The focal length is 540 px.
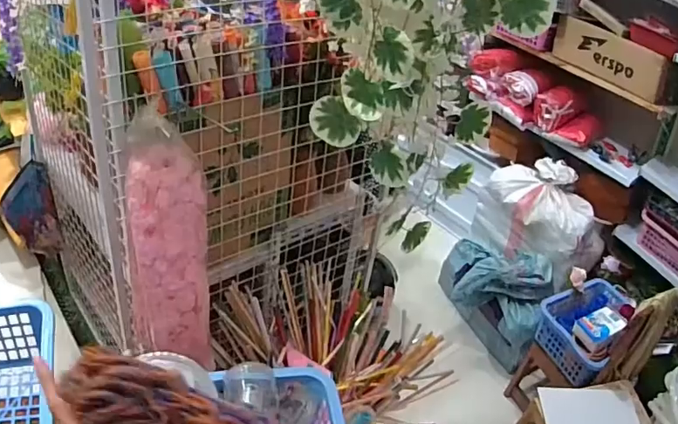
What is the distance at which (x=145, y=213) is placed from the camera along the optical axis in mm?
895

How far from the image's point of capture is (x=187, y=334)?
1.03 meters

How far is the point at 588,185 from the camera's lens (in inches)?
84.05

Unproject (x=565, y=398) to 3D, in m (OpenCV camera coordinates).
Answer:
(0.675, 0.487, 1.365)

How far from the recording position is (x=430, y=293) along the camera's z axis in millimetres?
2273

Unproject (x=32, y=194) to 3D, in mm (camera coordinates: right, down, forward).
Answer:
(-1016, -79, 1581)

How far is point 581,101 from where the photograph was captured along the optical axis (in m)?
2.33

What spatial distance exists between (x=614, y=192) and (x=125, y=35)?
2001 millimetres

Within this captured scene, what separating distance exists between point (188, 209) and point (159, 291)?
6.75 inches

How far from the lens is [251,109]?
1.09m

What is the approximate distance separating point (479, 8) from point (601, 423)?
1.20 m

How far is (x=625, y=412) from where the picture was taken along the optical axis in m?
1.38

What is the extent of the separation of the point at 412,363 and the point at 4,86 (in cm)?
196.4

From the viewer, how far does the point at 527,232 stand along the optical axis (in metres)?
2.09

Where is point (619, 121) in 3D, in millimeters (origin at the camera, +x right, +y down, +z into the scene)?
(1352, -444, 2251)

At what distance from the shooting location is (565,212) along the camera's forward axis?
198.3 centimetres

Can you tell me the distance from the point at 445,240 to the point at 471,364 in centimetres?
70.8
